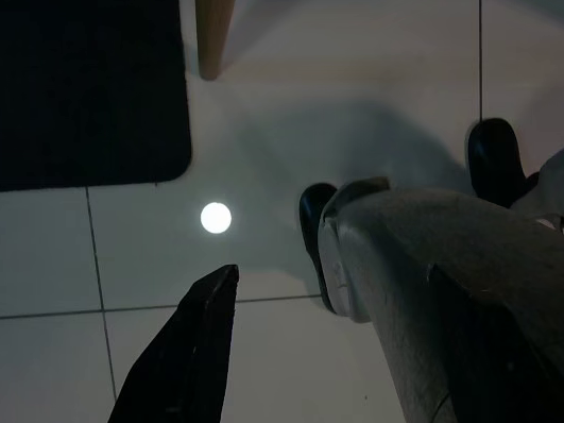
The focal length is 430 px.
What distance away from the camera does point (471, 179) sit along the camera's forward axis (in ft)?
1.988

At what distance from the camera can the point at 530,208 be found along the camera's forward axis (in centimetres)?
52.0

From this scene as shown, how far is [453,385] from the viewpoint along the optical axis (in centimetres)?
9.6

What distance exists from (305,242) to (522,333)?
20.07 inches

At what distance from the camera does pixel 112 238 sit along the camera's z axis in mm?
582

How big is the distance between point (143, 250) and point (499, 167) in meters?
0.507

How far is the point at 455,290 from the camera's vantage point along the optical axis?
0.092 meters

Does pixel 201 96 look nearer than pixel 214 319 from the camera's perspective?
No

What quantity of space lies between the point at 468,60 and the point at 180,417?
0.640m

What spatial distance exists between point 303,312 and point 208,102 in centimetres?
32.0

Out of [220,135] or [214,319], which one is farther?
[220,135]

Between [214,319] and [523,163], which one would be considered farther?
[523,163]

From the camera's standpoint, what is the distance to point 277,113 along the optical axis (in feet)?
1.883

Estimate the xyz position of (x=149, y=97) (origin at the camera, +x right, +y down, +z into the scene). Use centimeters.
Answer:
(-17.2, -14.8, 55.6)

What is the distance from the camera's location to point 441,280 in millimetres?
100

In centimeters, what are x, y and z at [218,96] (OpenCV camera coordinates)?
(-8.5, -15.2, 56.6)

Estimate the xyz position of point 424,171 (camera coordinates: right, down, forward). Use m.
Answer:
(0.203, -0.057, 0.595)

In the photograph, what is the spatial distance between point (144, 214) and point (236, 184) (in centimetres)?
13.1

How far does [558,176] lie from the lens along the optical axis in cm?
42.8

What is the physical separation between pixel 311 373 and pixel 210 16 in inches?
19.19

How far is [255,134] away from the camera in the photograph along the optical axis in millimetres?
575
